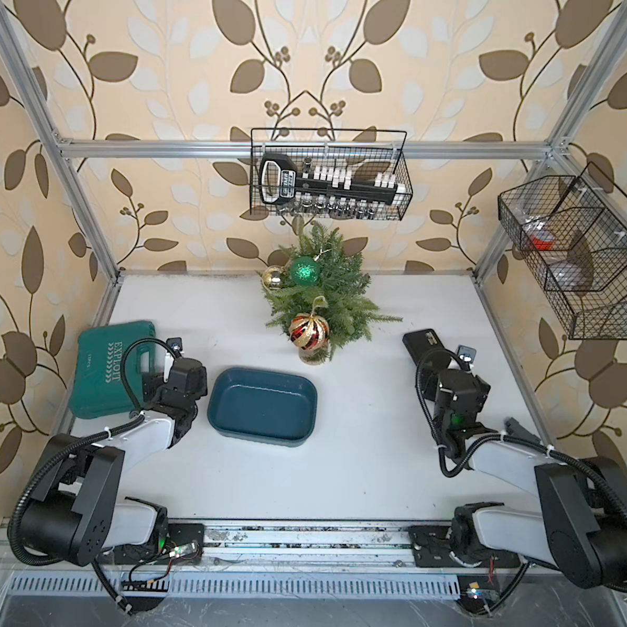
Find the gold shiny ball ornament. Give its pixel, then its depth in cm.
(273, 278), 79.8 cm
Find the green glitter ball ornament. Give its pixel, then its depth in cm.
(305, 271), 71.8 cm
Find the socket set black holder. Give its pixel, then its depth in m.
(279, 182), 0.868 m
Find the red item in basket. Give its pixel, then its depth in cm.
(541, 240), 82.7 cm
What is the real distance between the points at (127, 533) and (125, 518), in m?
0.04
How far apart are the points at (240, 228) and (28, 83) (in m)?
0.58
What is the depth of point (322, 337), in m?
0.72
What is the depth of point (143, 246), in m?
1.21
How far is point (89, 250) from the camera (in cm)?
115.5
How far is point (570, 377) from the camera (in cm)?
90.1
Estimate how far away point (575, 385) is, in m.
0.89
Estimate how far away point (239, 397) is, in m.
0.96
